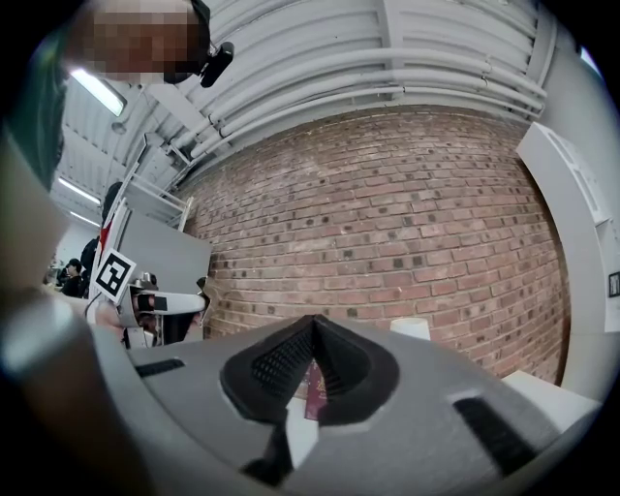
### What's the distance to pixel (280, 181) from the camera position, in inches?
34.3 in

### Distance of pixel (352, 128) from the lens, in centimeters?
83.4 cm

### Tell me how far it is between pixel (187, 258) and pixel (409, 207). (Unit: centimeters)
111.4 cm

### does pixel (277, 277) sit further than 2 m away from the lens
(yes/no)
No

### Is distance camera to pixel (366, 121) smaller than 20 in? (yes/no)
No

